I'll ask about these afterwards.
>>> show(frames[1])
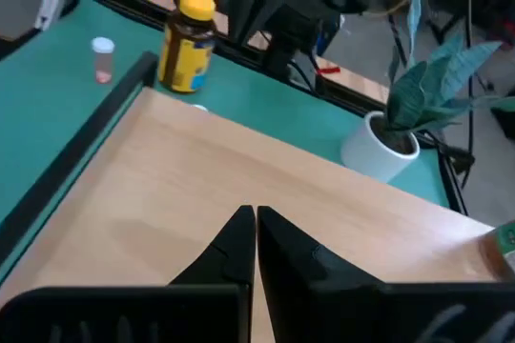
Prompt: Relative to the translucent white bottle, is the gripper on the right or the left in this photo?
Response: Right

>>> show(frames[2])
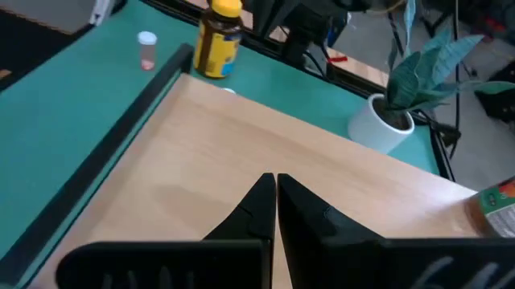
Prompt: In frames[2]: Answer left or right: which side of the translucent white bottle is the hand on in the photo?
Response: Right

